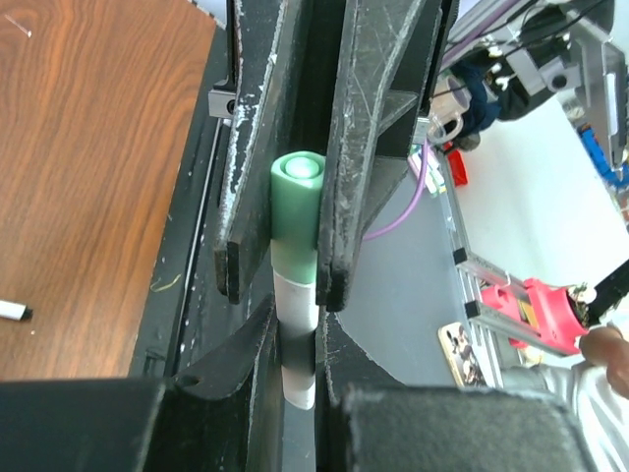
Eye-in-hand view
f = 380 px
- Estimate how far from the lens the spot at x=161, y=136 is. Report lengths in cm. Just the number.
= 42.0
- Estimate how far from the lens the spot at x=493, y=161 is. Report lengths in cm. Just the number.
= 250.8
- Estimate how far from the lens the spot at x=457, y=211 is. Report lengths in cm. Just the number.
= 87.3
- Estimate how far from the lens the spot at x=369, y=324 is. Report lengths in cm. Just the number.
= 50.7
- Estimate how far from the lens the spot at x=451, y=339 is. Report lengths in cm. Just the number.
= 60.6
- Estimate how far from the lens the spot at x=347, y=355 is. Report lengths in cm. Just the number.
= 9.1
